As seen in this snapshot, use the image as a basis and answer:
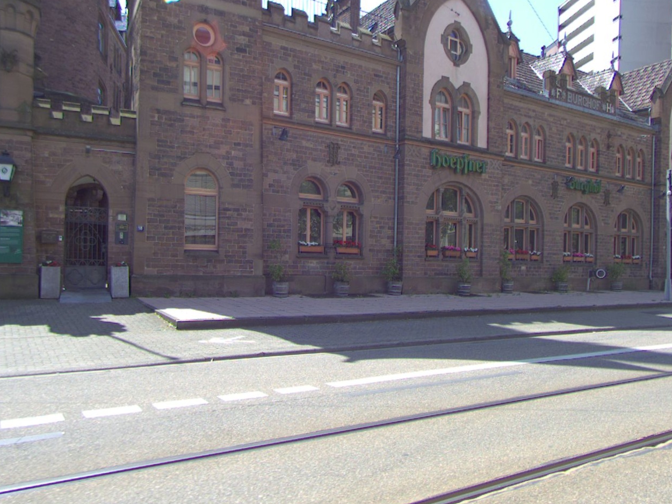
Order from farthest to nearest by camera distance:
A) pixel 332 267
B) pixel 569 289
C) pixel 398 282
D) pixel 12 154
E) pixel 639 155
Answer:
pixel 639 155, pixel 569 289, pixel 398 282, pixel 332 267, pixel 12 154

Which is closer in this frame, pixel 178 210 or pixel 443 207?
pixel 178 210

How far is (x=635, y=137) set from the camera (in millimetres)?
27994

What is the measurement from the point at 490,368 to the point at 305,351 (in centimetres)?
294

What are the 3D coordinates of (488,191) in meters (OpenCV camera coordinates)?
(5.91, -2.29, 21.17)

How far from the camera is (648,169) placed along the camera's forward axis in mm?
28498

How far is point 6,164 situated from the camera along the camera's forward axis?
1214cm

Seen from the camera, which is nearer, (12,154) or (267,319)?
(267,319)

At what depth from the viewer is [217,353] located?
8.17m

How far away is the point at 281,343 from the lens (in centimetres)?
896

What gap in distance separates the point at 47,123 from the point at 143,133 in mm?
2384

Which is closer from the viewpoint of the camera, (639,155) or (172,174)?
(172,174)

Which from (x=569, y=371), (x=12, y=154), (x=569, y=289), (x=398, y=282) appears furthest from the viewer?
(x=569, y=289)

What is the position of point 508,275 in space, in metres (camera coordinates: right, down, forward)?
(6.82, 0.91, 21.59)

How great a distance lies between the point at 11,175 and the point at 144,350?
733 centimetres

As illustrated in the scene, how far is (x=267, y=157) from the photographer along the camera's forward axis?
16.1 m

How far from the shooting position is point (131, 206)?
13.7 m

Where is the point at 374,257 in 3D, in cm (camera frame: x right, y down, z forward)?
(131, 18, 1846)

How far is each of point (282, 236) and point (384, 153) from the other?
16.3 ft

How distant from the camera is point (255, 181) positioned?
608 inches

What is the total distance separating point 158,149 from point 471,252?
1243 cm

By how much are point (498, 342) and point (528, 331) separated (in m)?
2.45

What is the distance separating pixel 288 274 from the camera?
16.4 meters
